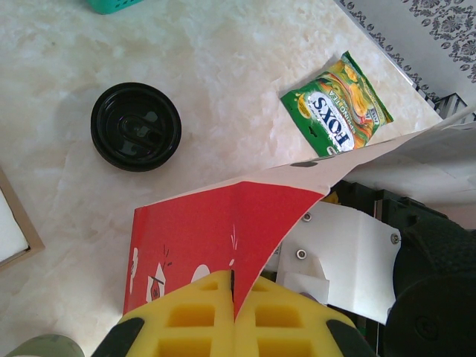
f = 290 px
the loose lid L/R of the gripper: left
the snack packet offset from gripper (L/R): right by 145 millimeters
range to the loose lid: 312 millimeters
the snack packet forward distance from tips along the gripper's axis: 352 millimeters
